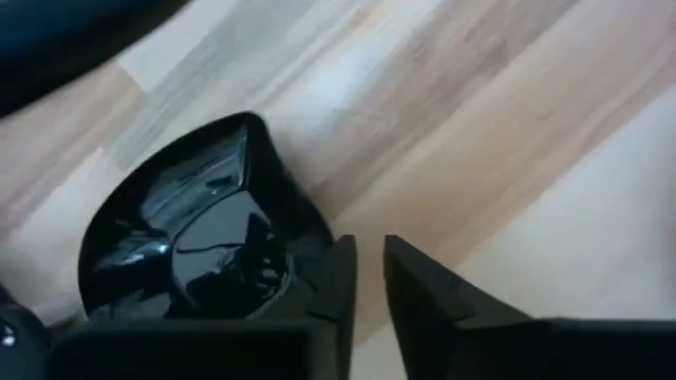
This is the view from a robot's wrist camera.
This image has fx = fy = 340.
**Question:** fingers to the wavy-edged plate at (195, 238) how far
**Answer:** about 2.1 inches

